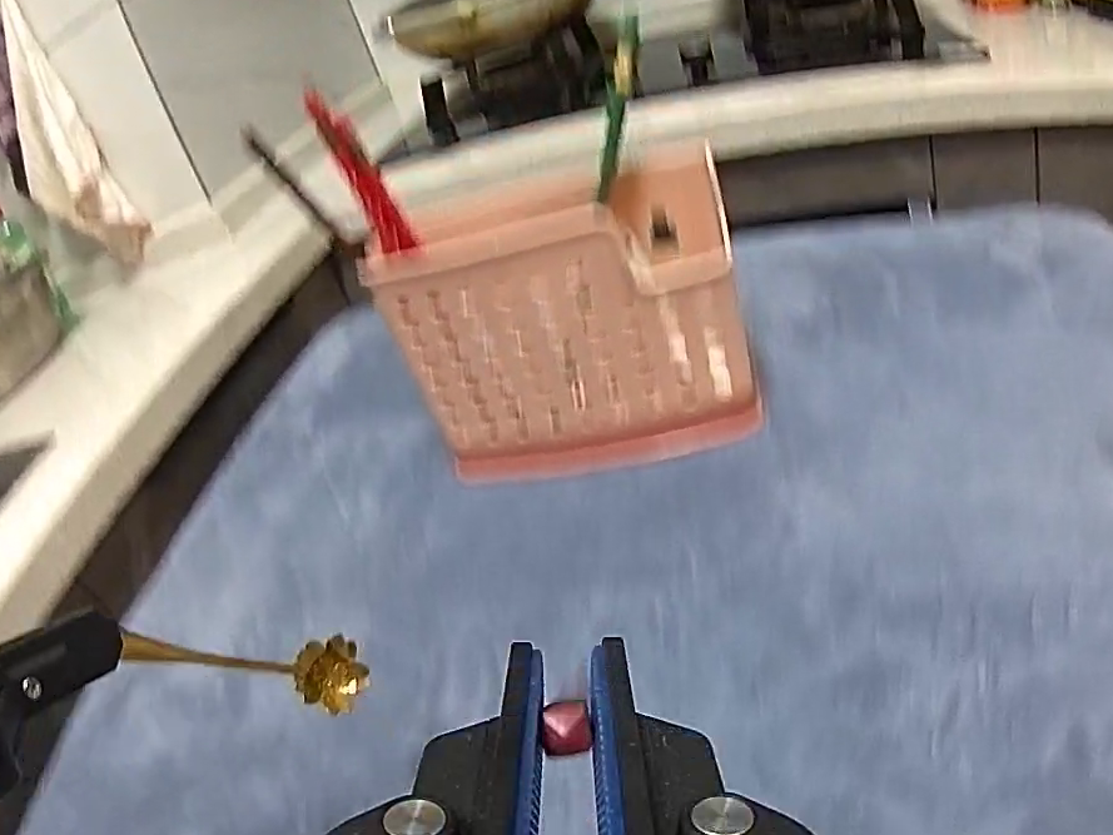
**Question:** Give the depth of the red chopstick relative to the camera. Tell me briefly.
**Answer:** Somewhere near 40.9 cm.

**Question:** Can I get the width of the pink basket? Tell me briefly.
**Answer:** The pink basket: about 17.6 cm.

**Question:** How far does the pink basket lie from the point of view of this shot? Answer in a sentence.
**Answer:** I'd say 38.6 cm.

